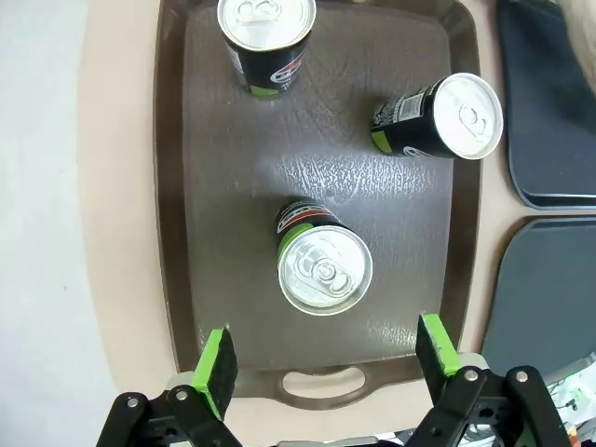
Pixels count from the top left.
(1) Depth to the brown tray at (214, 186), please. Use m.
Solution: 0.278
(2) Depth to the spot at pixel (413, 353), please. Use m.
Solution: 0.348
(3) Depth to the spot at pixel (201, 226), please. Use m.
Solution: 0.285
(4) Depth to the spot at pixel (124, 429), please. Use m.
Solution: 0.075
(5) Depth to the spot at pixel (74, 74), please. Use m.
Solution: 0.234
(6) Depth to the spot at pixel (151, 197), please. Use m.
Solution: 0.274
